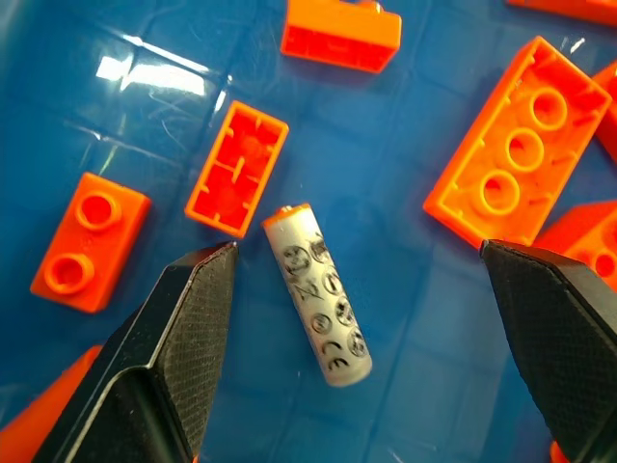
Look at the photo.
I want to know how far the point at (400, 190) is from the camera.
12.3 cm
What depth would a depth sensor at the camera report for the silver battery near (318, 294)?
10.3 cm
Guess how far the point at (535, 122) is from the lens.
12.0 cm
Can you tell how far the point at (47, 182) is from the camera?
10.2 cm
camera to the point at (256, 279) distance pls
11.3 cm
